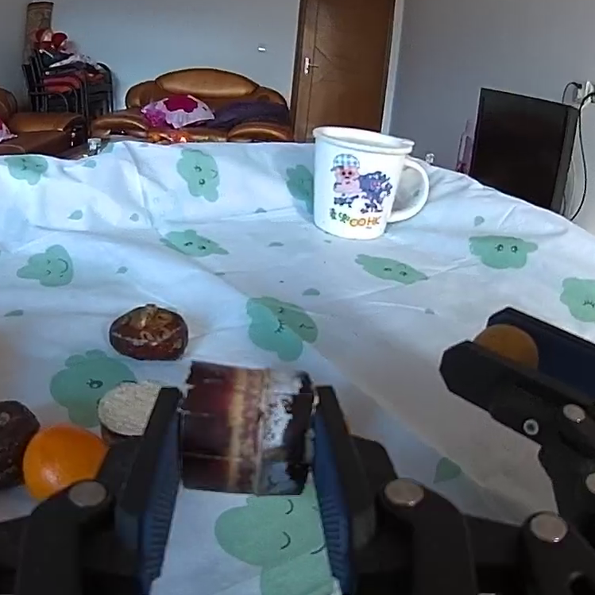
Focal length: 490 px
To decrease the gap between the dark layered cake-like cylinder at (245, 425) and the white cartoon mug by moving only the dark layered cake-like cylinder at (245, 425), do I sweep it right or left in the image?

Right.

Picture this frame reflected across its vertical center line. On which side of the white cartoon mug, right or left, does the dark dried fruit at (149, 332) land?

Right.

Suppose scene points in front of the lens get negative z values. Which object's z is the minimum of the two, the white cartoon mug or the dark dried fruit at (149, 332)?

The white cartoon mug.

Reading this image like a line of English text, which would you reach first, the dark layered cake-like cylinder at (245, 425) or the dark dried fruit at (149, 332)?

The dark dried fruit.

